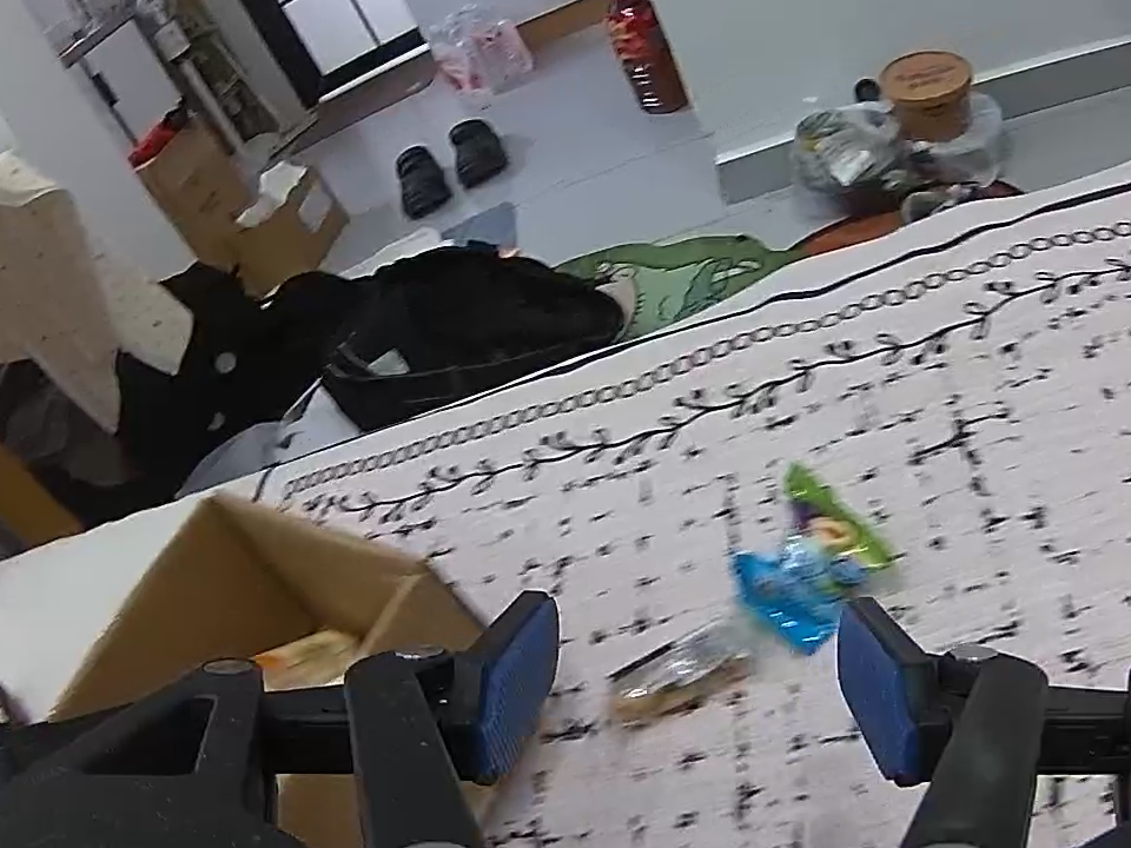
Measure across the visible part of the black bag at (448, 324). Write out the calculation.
Actual size ≈ 36.6 cm
Edges: (322, 370), (573, 279)
Apparent size = sqrt((573 - 322)^2 + (370 - 279)^2) = 267 px
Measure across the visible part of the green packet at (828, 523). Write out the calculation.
Actual size ≈ 4.7 cm
Edges: (783, 481), (878, 570)
Apparent size = sqrt((878 - 783)^2 + (570 - 481)^2) = 130 px
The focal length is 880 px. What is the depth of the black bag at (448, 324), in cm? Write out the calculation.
Depth = focal length * actual size / apparent size = 880 * 36.6 / 267 = 120.6 cm
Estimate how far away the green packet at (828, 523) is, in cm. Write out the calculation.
Depth = focal length * actual size / apparent size = 880 * 4.7 / 130 = 31.8 cm
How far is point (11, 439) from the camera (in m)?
1.251
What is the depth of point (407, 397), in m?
1.025
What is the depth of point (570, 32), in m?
2.377
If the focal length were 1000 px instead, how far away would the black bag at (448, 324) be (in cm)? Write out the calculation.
Depth = focal length * actual size / apparent size = 1000 * 36.6 / 267 = 137.1 cm
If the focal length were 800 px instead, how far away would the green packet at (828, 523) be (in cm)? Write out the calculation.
Depth = focal length * actual size / apparent size = 800 * 4.7 / 130 = 28.9 cm
